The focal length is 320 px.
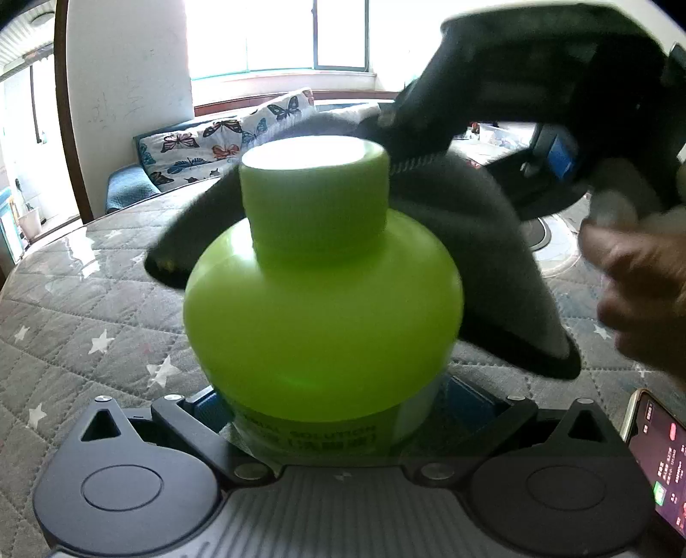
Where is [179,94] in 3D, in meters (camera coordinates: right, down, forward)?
(-1.012, -1.290, 1.453)

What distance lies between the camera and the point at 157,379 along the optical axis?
16.4 cm

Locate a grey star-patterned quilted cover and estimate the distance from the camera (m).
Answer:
(86,322), 0.203 m

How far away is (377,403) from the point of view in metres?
0.068

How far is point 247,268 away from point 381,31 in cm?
371.4

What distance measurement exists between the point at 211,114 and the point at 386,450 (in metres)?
2.422

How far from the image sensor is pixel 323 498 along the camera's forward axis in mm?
52

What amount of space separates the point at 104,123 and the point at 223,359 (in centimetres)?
209.6

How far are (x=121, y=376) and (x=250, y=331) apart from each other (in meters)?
0.161

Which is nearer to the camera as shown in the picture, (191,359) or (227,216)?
(227,216)

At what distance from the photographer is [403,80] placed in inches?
101.66

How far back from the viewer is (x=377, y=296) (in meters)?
0.065

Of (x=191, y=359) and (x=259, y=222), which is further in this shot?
(x=191, y=359)

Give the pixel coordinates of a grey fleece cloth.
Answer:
(485, 241)

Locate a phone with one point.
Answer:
(660, 464)

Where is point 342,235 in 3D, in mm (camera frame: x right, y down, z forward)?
(0, -14, 62)

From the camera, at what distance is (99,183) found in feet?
4.527

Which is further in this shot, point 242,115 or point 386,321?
point 242,115

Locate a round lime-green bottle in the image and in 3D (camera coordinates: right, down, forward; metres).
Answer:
(322, 309), at (-0.005, 0.001, 0.063)

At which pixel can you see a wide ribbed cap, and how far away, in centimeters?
(315, 202), 5.7 centimeters

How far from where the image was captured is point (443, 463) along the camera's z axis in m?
0.062

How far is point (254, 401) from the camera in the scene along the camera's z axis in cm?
6.9
